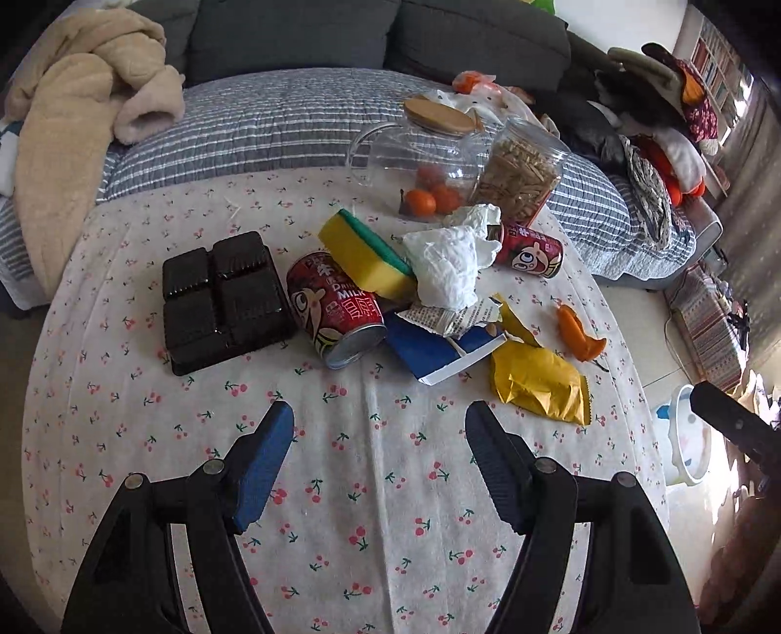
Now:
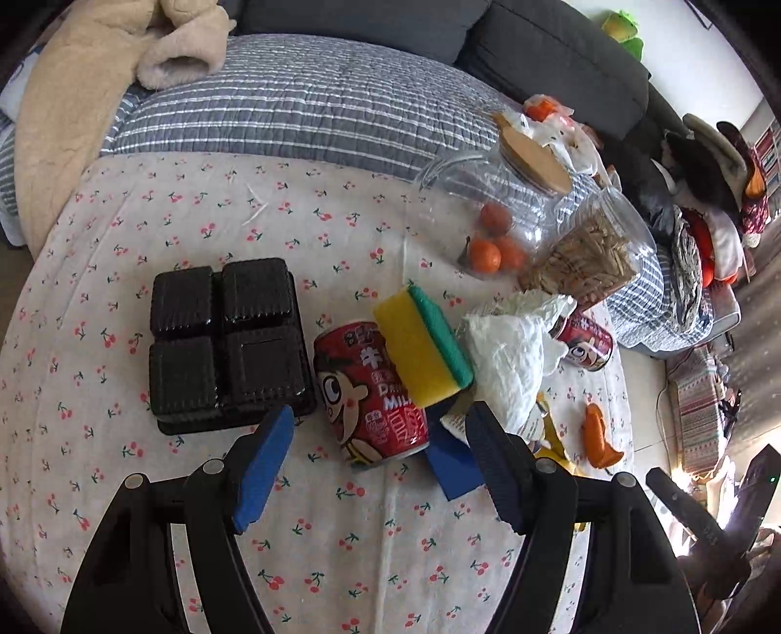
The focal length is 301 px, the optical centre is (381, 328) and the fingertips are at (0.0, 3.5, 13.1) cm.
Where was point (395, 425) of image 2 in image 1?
[348, 308]
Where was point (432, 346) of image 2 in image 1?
[361, 243]
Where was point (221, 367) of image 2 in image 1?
[218, 307]
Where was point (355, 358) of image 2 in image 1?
[314, 274]
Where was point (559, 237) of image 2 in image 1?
[482, 170]
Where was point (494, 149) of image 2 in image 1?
[404, 118]
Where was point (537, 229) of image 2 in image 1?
[458, 168]
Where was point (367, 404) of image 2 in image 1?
[326, 299]
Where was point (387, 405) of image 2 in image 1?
[340, 296]
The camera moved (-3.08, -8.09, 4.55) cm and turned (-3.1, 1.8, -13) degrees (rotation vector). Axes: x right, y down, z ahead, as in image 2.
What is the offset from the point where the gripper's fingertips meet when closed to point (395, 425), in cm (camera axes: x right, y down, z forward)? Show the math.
Match in image 1: (348, 308)
Lens distortion: small
With the camera's turn undone = (348, 308) rotated by (3.1, -1.8, 13) degrees = (346, 284)
Parallax in y = 284 - 425 = -141 px
Pixels from centre = 284 - 328 = -44 px
Depth = (focal length × move down - pixels from centre × move ahead) / parallax = (301 × (-8.09) - (-44) × 4.55) / (-141) = (-2435.09 - (-200.2)) / (-141) = -2234.89 / (-141) = 15.9 cm
Right of the camera ≈ 0.7 cm
Down from the camera ≈ 5.3 cm
Offset = (right, down, depth) - fingertips = (0.7, 5.3, 15.9) - (0.0, 3.5, 13.1) = (0.7, 1.8, 2.8) cm
Between the fingers? no
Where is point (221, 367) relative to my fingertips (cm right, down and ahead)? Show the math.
Match in image 1: (218, 307)
Lens distortion: too large to triangulate
Depth by eye ≈ 16.0 cm
Right of the camera ≈ -9.6 cm
Down from the camera ≈ 2.3 cm
Offset = (right, down, depth) - fingertips = (-9.6, 2.3, 16.0) - (0.0, 3.5, 13.1) = (-9.6, -1.2, 2.9) cm
Between the fingers? no
